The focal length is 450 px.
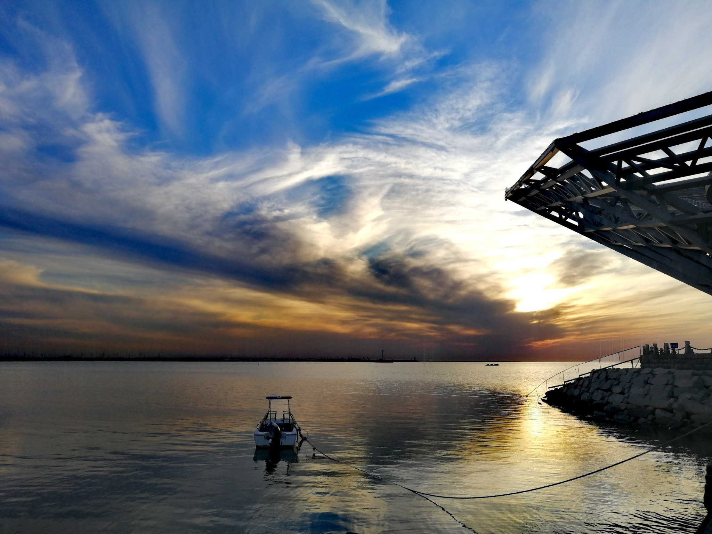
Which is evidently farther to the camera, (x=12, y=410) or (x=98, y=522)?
(x=12, y=410)

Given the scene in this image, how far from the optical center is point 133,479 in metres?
23.0

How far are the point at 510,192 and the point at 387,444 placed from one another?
19387 millimetres

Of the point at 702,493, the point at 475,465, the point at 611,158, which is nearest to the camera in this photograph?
the point at 611,158

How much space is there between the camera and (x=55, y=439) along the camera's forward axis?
34.0m

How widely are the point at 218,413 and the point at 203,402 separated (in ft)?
46.8

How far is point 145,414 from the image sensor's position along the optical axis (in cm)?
4962

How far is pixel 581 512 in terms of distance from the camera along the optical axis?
1756cm

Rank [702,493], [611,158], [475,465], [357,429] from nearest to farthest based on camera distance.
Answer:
[611,158], [702,493], [475,465], [357,429]

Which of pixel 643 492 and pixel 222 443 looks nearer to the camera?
pixel 643 492

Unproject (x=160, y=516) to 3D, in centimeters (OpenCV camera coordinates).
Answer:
(-766, 977, 1781)

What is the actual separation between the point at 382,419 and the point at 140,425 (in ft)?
75.8

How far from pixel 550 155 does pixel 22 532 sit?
2462cm

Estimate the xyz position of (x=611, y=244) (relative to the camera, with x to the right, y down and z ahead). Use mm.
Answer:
(13764, -1227, 24469)

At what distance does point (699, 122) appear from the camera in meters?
13.1

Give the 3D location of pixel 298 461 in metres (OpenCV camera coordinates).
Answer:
(-3.53, 11.86, 27.72)

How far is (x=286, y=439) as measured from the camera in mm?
30234

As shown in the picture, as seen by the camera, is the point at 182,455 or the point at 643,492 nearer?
the point at 643,492

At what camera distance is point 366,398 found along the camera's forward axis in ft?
239

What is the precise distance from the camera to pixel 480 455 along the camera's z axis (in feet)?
94.1

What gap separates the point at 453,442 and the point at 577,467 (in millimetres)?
9835

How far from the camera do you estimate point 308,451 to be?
30.8 meters

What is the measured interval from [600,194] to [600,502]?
41.8ft
